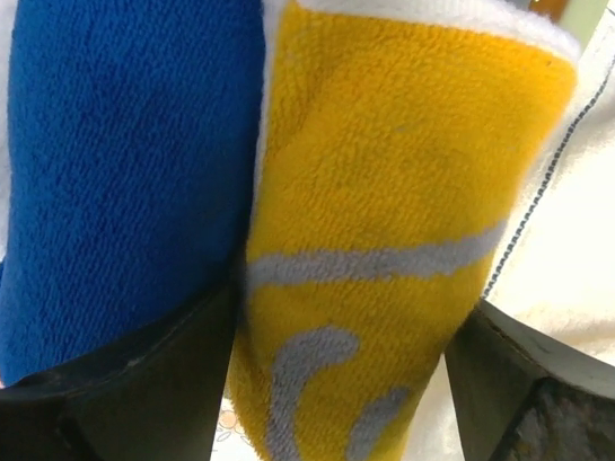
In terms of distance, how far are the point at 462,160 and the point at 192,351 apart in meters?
0.070

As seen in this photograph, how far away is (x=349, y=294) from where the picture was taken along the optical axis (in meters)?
0.108

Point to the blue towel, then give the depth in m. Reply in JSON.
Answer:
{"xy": [122, 149], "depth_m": 0.107}

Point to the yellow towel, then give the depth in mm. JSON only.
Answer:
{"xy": [387, 240], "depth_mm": 103}

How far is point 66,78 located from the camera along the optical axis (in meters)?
0.105

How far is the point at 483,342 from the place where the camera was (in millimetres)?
102

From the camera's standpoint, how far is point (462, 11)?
0.287 feet

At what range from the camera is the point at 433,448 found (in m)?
0.223

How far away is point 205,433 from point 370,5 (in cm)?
10.1

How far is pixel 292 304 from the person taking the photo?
0.376 ft

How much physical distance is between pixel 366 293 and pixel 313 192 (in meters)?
0.025

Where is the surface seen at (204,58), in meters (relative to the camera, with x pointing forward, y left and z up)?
(0.105, 0.021, 0.036)

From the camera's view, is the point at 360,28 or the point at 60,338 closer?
the point at 360,28

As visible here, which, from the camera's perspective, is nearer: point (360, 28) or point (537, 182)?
point (360, 28)

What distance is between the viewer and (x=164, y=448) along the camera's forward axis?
0.092 metres

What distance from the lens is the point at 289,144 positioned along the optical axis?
4.22 inches

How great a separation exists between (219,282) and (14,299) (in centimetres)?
4.8

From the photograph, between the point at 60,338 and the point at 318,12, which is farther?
the point at 60,338

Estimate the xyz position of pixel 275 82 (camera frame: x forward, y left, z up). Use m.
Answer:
(0.105, 0.007, 0.031)
